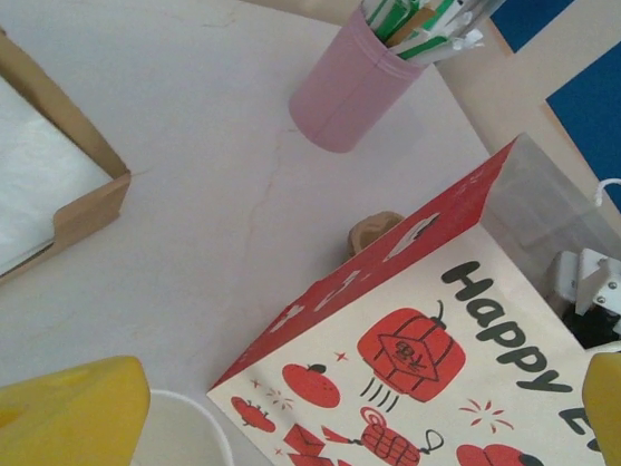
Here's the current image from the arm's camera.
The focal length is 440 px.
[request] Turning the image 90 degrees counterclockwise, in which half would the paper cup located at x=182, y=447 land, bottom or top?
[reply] bottom
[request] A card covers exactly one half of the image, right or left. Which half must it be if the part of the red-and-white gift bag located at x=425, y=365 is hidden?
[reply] right
